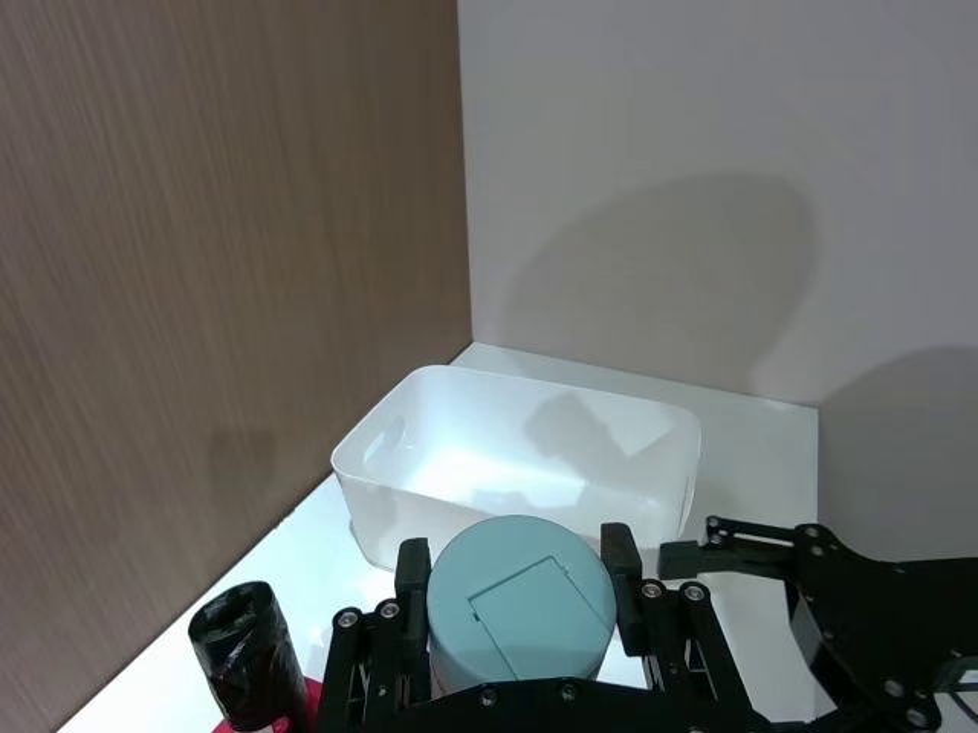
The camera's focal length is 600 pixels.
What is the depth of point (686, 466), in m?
0.572
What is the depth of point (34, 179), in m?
0.360
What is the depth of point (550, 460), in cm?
66.0
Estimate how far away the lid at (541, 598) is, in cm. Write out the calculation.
Real span ≈ 5.1 cm
Edge pixels: (428, 611), (611, 590)
Span in pixels = √((611 − 428)² + (611 − 590)²) = 184 px
Distance from the camera = focal length × real span / span in pixels = 600 × 5.1 / 184 = 16.6 cm
